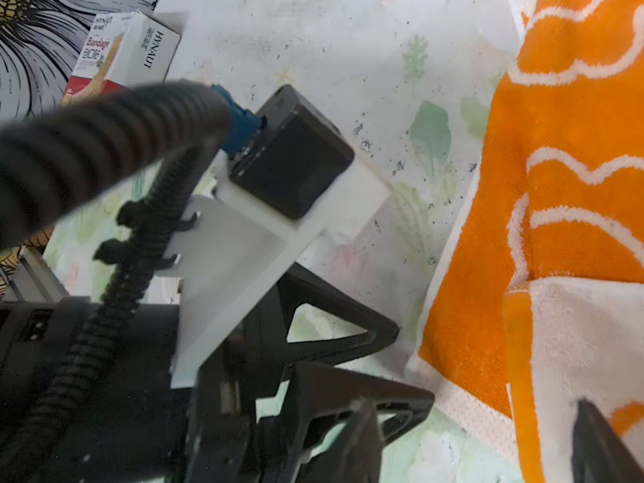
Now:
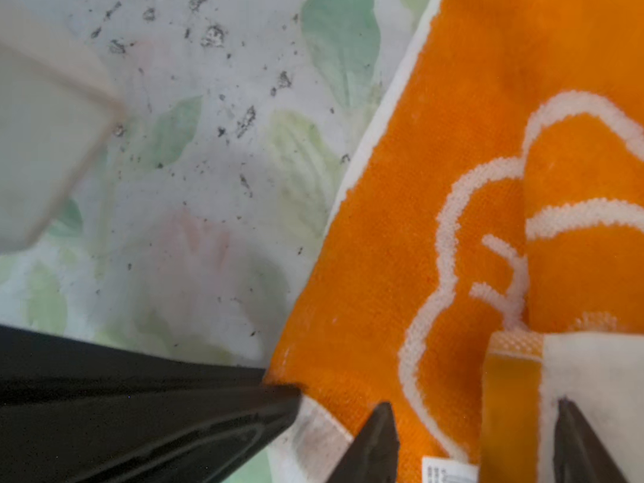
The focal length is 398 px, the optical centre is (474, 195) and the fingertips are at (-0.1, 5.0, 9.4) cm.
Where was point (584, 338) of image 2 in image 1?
[554, 284]
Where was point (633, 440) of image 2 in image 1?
[582, 343]
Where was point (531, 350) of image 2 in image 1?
[525, 293]
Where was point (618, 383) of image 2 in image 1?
[572, 305]
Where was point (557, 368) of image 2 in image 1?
[538, 299]
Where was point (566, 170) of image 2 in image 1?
[543, 190]
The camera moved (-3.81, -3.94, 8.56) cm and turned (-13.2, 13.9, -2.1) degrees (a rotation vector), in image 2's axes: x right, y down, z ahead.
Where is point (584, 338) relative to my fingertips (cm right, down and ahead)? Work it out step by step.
Match in image 1: (554, 284)
Lens distortion: small
With the camera's turn undone = (554, 284) rotated by (13.2, -13.9, 2.1) degrees = (454, 191)
Parallax in y = 191 − 338 = -147 px
Pixels from centre = 191 − 195 = -4 px
Depth = (focal length × move down − pixels from centre × move ahead) / parallax = (398 × (-3.94) − (-4) × 8.56) / (-147) = (-1568.12 − (-34.24)) / (-147) = -1533.88 / (-147) = 10.4 cm
Right of the camera ≈ 2.9 cm
Down from the camera ≈ 3.5 cm
Offset = (right, down, depth) − fingertips = (2.9, 3.5, 10.4) − (-0.1, 5.0, 9.4) = (3.0, -1.5, 1.0) cm
If I closed now, would that point be between the fingertips? no
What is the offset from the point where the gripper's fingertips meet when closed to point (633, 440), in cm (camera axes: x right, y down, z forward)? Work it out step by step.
Match in image 1: (582, 343)
Lens distortion: small
With the camera's turn undone = (582, 343) rotated by (13.2, -13.9, 2.1) degrees = (476, 244)
Parallax in y = 244 − 440 = -196 px
Pixels from centre = 244 − 195 = 49 px
Depth = (focal length × move down − pixels from centre × move ahead) / parallax = (398 × (-3.94) − 49 × 8.56) / (-196) = (-1568.12 − 419.44) / (-196) = -1987.56 / (-196) = 10.1 cm
Right of the camera ≈ 4.1 cm
Down from the camera ≈ 5.8 cm
Offset = (right, down, depth) − fingertips = (4.1, 5.8, 10.1) − (-0.1, 5.0, 9.4) = (4.2, 0.8, 0.7) cm
If I closed now, would that point be between the fingertips? maybe
